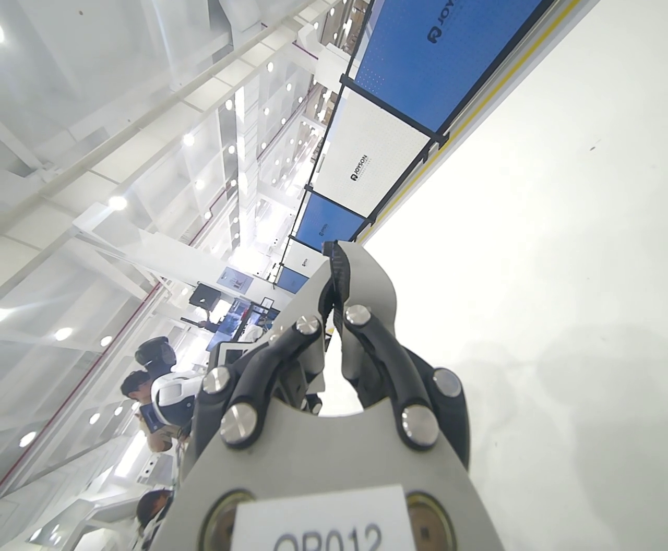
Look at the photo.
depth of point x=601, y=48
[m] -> ~0.223 m.
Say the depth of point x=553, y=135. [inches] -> ~9.2 in.
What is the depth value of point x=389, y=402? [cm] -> ~6.6 cm.
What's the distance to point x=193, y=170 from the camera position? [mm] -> ~4094 mm.
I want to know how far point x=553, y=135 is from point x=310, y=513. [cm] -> ~33.2 cm.
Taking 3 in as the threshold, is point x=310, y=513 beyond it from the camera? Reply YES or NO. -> NO.
